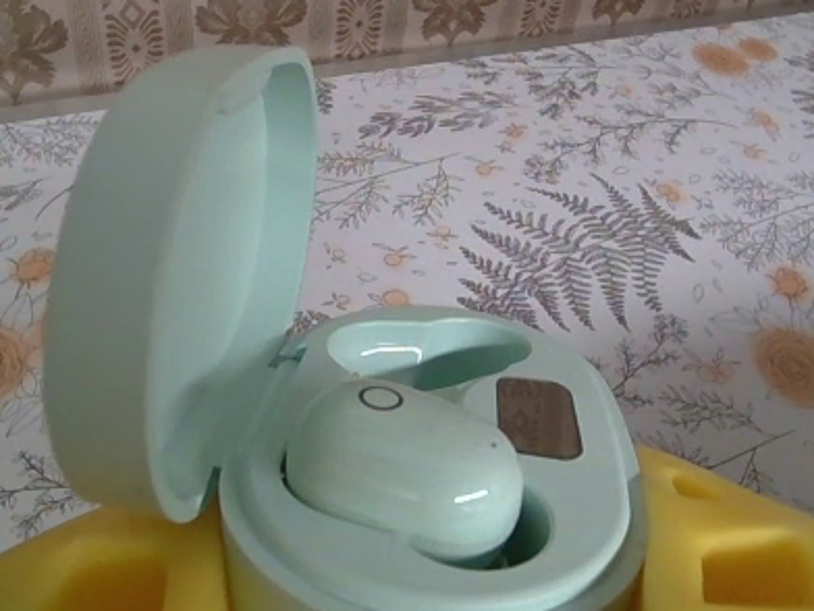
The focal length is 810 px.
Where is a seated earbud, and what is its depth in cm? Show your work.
Location: (391, 458)
Opposite edges: (299, 422), (519, 511)
Apparent span = √((519 − 299)² + (511 − 422)²) = 237 px
Real span ≈ 2.0 cm
Depth = focal length × real span ÷ apparent span = 810 × 2.0 ÷ 237 = 6.8 cm
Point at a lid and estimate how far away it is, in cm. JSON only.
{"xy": [146, 235], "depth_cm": 5.7}
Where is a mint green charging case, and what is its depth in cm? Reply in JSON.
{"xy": [179, 385], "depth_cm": 7.9}
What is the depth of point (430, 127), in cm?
47.9
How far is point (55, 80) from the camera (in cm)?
47.5
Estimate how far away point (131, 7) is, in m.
0.463
